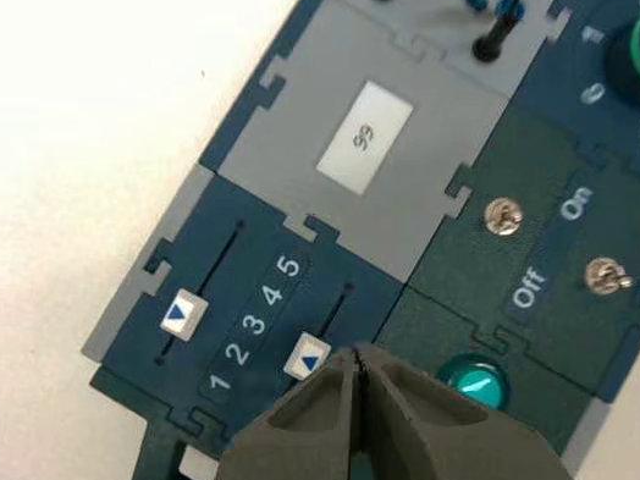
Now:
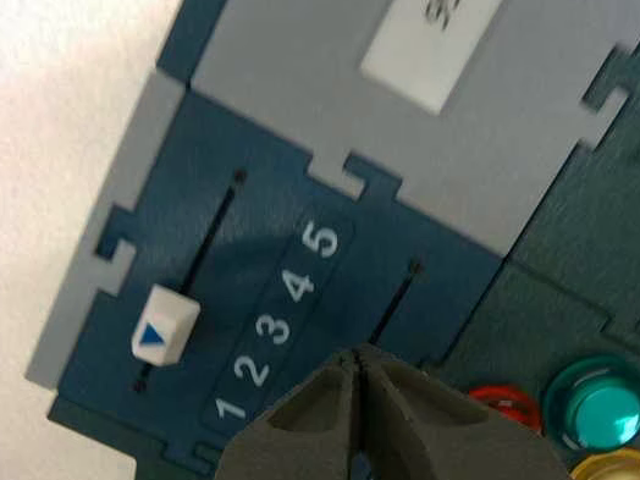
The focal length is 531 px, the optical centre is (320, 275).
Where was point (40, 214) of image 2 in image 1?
[87, 276]
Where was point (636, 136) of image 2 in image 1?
[479, 212]
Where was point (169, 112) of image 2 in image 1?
[202, 187]
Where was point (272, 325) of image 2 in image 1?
[254, 321]
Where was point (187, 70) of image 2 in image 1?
[216, 164]
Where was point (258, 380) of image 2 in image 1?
[241, 361]
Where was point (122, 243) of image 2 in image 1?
[163, 263]
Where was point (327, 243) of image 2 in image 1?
[292, 269]
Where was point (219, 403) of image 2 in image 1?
[212, 377]
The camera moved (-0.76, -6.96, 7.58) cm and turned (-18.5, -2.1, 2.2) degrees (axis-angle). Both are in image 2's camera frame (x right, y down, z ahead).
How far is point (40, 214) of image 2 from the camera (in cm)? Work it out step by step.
Same point in image 1: (87, 276)
Lens distortion: small
With the camera's turn undone = (87, 276) rotated by (18.5, 2.1, -2.2) degrees = (96, 109)
Disparity in y = 109 - 214 = -105 px
Pixels from centre = 109 - 275 = -166 px
Depth = (focal length × move down - pixels from centre × move ahead) / disparity = (531 × (-6.96) - (-166) × 7.58) / (-105) = (-3695.76 - (-1258.28)) / (-105) = -2437.48 / (-105) = 23.2 cm
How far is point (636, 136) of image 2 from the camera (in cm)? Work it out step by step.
Same point in image 1: (479, 212)
Lens distortion: small
With the camera's turn undone = (479, 212) rotated by (18.5, 2.1, -2.2) degrees = (512, 15)
Disparity in x = 512 - 636 = -124 px
Pixels from centre = 512 - 320 = 192 px
Depth = (focal length × move right - pixels from centre × move ahead) / disparity = (531 × (-0.76) - 192 × 7.58) / (-124) = (-403.56 - 1455.36) / (-124) = -1858.92 / (-124) = 15.0 cm
